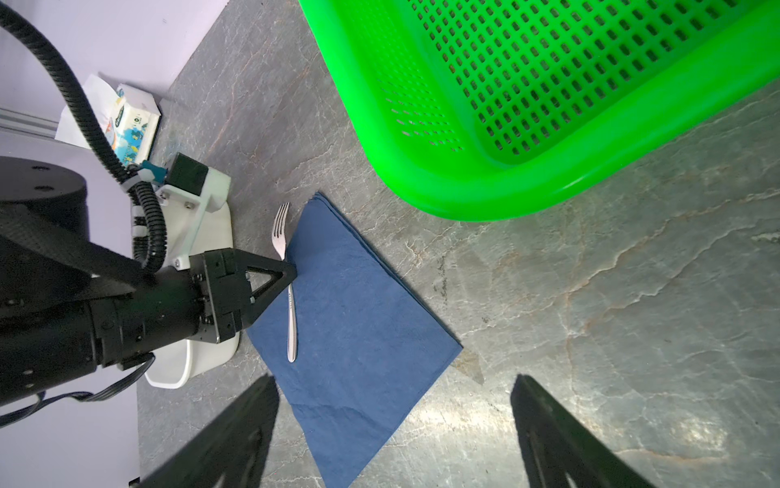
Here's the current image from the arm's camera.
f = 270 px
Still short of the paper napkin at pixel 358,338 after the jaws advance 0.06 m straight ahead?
Yes.
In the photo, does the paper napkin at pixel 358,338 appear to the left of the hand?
Yes.
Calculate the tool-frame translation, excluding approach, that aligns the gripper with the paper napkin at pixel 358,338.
Left 0.030 m, down 0.107 m.
